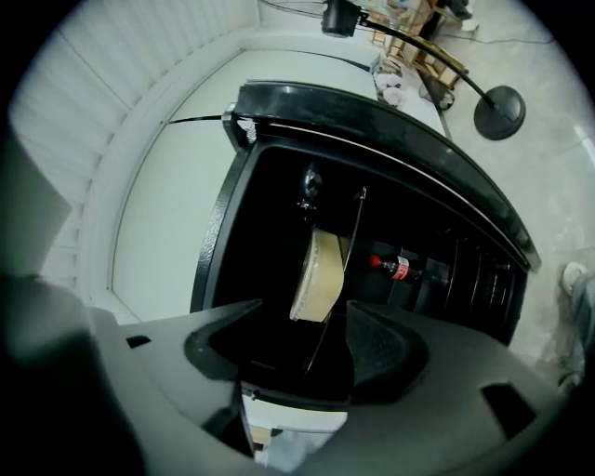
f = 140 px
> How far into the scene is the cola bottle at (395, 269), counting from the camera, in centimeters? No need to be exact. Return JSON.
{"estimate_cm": 28}
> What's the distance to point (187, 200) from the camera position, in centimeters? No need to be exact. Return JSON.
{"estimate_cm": 75}
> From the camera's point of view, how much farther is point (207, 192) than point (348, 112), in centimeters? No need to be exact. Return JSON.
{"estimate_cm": 64}
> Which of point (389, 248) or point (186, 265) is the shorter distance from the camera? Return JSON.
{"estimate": "point (389, 248)"}
